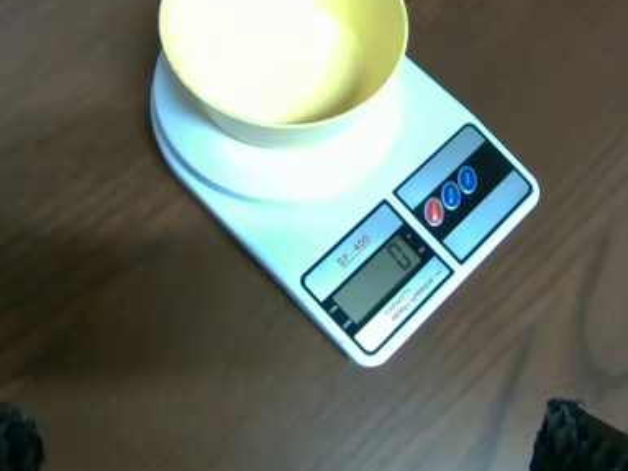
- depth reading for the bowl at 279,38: 300 mm
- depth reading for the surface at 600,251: 323 mm
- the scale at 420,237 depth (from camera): 296 mm
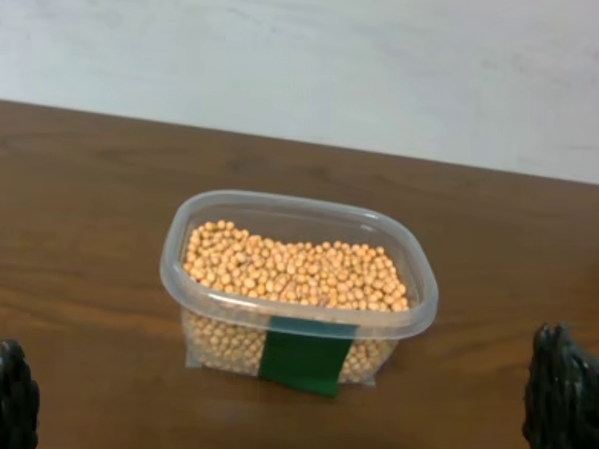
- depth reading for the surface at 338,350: 277 mm
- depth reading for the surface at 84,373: 281 mm
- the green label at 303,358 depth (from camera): 282 mm
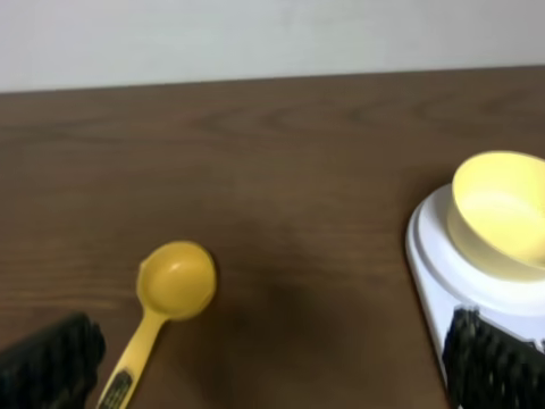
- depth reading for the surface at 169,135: 461 mm
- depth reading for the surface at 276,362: 291 mm
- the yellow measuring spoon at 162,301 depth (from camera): 309 mm
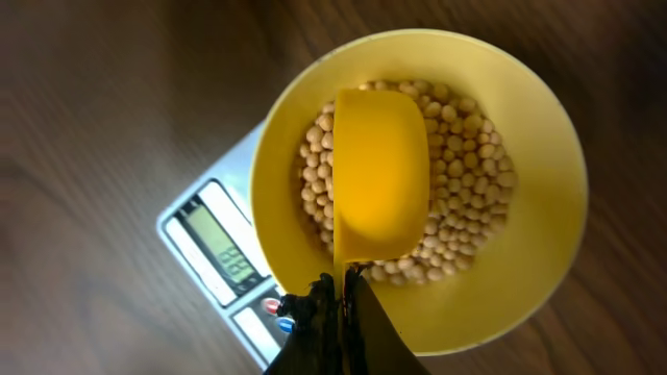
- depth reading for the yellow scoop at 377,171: 99 mm
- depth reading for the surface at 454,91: 151 mm
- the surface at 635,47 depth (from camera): 177 mm
